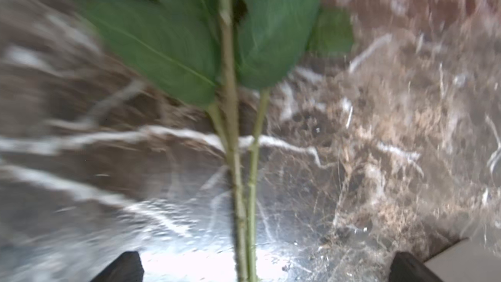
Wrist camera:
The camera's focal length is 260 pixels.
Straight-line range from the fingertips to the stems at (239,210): 5.2 cm.
